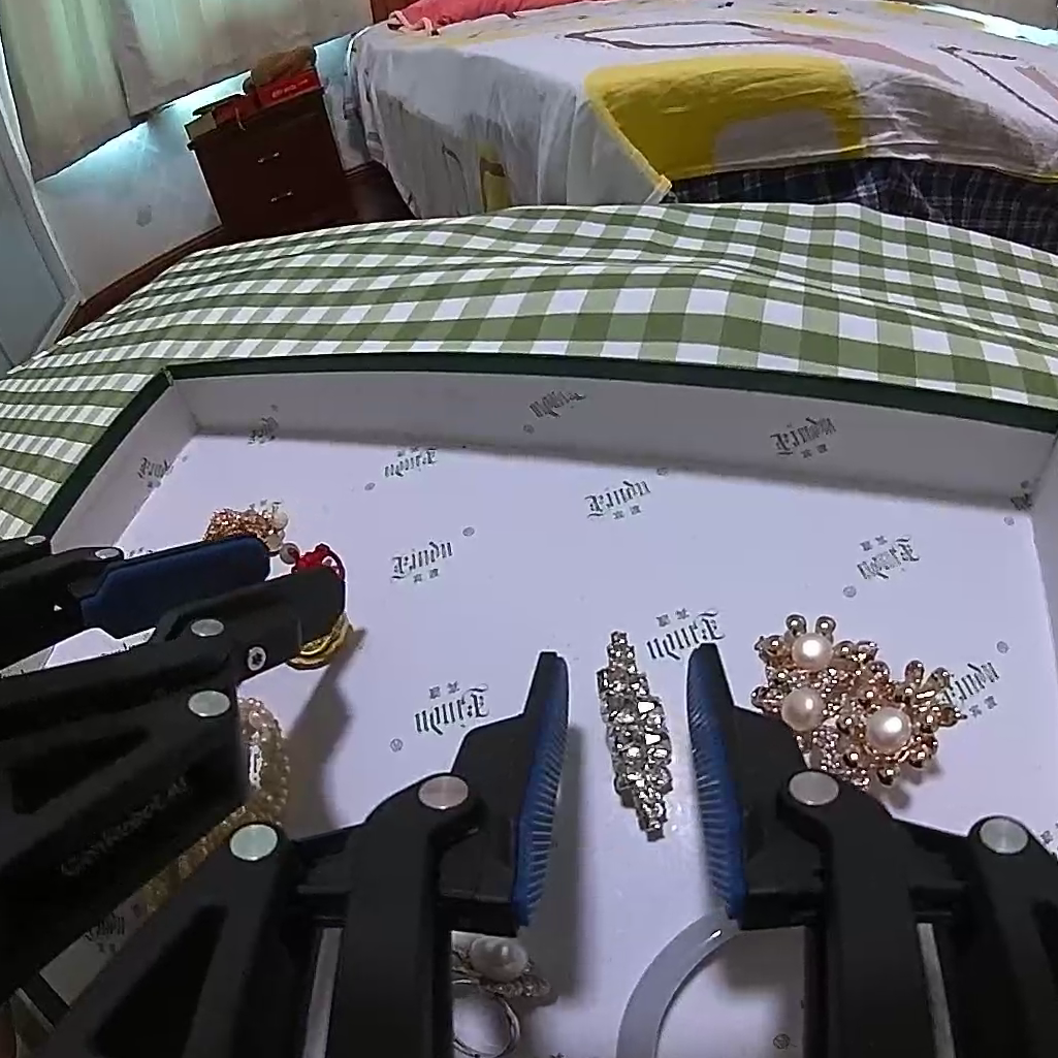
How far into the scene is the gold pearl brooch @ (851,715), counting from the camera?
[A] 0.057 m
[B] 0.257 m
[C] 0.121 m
C
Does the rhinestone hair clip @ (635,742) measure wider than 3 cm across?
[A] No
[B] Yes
A
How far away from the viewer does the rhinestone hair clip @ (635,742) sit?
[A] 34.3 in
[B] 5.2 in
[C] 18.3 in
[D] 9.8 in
B
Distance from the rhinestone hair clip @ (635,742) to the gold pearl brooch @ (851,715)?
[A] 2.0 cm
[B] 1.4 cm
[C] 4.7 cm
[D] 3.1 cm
C
